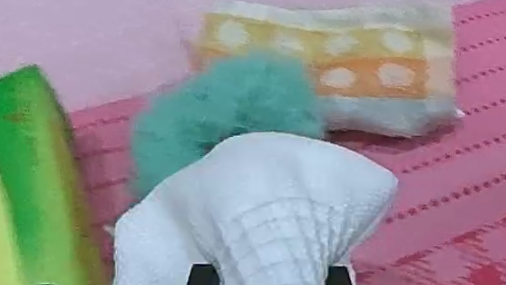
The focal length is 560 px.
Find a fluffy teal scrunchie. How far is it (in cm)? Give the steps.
Position in the image: (248, 93)
Endpoints: (132, 145), (311, 84)
Apparent size = sqrt((311 - 132)^2 + (145 - 84)^2) = 189 px
True size ≈ 7.9 cm
Distance = focal length * true size / apparent size = 560 * 7.9 / 189 = 23.4 cm
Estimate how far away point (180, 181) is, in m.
0.135
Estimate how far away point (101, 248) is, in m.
0.217
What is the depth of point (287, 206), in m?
0.125
